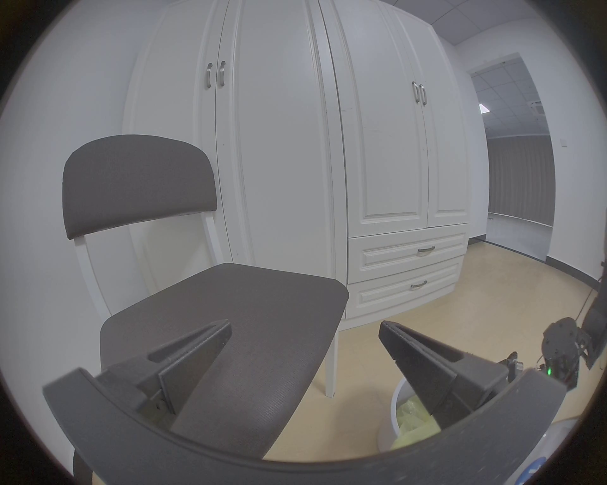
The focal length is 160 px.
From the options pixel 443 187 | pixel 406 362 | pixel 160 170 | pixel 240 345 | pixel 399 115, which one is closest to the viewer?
pixel 406 362

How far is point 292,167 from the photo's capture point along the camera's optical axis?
47.5cm

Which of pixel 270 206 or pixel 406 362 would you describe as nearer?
pixel 406 362

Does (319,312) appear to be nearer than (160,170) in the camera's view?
Yes

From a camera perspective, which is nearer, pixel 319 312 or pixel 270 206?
pixel 319 312

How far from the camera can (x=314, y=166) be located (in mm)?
484

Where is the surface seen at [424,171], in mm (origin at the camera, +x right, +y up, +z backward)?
(501, 298, -549)

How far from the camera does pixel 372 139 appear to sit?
486 mm

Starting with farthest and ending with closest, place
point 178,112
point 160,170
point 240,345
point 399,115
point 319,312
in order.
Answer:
point 399,115 > point 178,112 > point 160,170 > point 319,312 > point 240,345

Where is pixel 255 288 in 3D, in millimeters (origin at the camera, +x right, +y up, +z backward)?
(-90, -86, -299)

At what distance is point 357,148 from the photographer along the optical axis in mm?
487

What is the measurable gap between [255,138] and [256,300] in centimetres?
45.0

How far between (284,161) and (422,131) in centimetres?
59.1

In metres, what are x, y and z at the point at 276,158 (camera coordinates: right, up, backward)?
(-0.082, 0.258, -0.459)

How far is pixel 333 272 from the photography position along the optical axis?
1.942 ft

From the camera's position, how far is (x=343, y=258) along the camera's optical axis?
1.916 ft

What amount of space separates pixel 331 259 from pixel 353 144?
403 millimetres

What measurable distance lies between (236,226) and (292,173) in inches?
9.50

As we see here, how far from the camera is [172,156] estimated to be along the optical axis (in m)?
0.308

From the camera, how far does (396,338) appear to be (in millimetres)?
70

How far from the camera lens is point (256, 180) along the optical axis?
46.7 centimetres

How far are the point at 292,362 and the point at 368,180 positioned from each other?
1.839 ft

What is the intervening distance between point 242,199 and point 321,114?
37.1 cm
